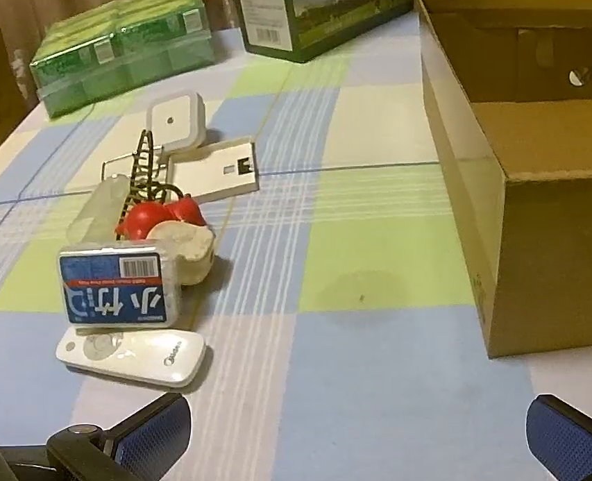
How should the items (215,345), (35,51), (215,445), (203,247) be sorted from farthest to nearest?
(35,51) → (203,247) → (215,345) → (215,445)

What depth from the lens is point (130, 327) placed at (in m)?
0.349

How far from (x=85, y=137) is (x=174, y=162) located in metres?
0.193

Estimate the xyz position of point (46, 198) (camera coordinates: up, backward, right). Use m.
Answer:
(0.051, -0.550, -0.289)

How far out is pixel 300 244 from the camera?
40.9cm

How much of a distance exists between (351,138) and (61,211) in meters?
0.316

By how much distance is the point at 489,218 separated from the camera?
259 mm

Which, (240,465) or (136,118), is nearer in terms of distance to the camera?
(240,465)

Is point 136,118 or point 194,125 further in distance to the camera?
point 136,118

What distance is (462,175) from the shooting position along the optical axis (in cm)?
32.7

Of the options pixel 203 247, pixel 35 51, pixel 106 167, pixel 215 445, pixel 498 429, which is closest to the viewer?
pixel 498 429

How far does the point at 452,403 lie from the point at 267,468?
0.370ft

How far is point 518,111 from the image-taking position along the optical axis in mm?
501

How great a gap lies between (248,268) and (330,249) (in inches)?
2.51

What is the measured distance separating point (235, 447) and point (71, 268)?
0.548 ft

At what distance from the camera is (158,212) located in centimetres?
41.5

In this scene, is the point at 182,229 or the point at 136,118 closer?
the point at 182,229

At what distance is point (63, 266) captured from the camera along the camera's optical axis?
1.120 feet

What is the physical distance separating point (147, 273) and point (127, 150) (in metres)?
0.299

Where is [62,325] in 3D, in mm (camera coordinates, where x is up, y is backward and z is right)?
(-65, -390, -192)

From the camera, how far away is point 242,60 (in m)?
0.733

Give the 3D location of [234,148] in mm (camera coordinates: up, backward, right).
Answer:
(97, -540, -66)

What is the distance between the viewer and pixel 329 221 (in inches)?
16.73
